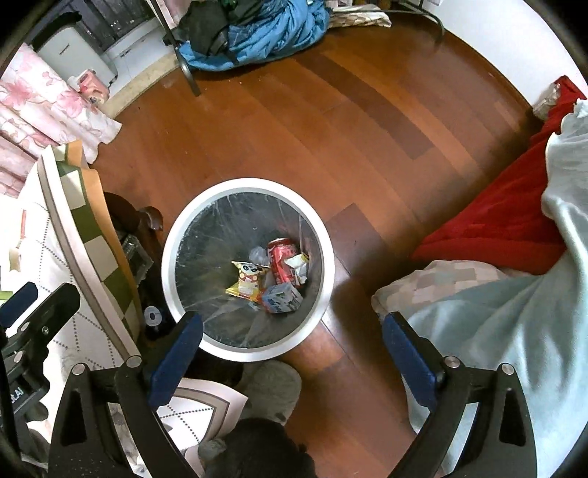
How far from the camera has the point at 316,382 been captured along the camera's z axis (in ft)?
1.656

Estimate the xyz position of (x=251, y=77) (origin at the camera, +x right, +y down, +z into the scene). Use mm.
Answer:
(-152, -651, 665)

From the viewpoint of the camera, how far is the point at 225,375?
0.509 meters

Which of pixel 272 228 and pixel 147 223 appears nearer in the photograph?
pixel 272 228

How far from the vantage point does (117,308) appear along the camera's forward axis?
0.298m

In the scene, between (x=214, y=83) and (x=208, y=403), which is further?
(x=214, y=83)

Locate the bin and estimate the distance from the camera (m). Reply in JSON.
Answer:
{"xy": [183, 228], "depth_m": 0.314}

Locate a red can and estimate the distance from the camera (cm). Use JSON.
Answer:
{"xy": [279, 259], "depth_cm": 46.6}

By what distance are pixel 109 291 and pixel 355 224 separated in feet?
1.824

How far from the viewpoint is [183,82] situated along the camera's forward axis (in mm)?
708

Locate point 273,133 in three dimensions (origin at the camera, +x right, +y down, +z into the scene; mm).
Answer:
(-53, -349, 614)

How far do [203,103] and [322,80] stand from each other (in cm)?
43.8

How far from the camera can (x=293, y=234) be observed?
0.408 metres

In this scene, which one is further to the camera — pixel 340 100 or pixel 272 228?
pixel 340 100

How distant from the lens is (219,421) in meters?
0.242

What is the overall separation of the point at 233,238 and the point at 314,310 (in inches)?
8.93

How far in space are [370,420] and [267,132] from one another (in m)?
0.886

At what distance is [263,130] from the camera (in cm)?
61.9

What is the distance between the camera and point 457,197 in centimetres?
53.3
